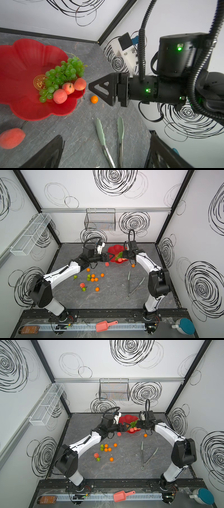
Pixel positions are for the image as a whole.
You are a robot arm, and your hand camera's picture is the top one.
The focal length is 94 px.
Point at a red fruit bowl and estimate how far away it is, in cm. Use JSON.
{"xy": [9, 69], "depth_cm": 26.2}
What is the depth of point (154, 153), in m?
0.084
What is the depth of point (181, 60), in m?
0.151
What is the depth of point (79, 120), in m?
0.344
